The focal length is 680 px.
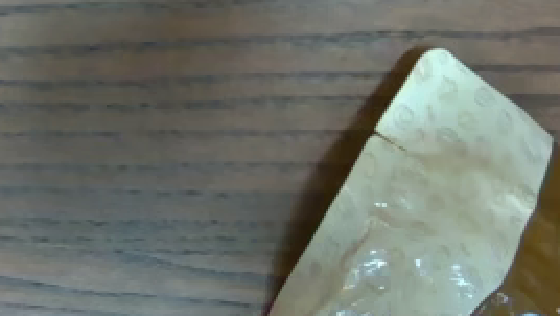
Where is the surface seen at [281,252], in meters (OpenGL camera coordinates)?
(0.000, -0.026, -0.192)

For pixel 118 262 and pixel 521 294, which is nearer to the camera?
pixel 521 294

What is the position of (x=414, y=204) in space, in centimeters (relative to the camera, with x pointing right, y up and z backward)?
(3.1, -1.1, -16.5)

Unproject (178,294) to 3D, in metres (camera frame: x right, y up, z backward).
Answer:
(-0.029, -0.038, -0.193)

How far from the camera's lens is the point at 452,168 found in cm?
16.7

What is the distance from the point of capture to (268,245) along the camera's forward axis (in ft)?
0.627

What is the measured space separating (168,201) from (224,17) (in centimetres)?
5.2

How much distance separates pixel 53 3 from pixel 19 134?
0.119ft

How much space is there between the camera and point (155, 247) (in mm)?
188

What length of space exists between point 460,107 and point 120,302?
106 mm

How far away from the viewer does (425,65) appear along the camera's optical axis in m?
0.168

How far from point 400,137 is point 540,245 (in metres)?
0.043

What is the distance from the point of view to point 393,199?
164 mm

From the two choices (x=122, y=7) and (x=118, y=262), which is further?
(x=118, y=262)

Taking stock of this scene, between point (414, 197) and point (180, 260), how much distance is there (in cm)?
6.7

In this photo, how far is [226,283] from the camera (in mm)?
193

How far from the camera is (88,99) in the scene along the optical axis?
173 mm

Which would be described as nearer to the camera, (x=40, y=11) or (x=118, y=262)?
(x=40, y=11)

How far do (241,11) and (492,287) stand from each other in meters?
0.090

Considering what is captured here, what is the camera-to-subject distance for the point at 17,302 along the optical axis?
0.189 meters

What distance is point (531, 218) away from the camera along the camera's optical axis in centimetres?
17.1
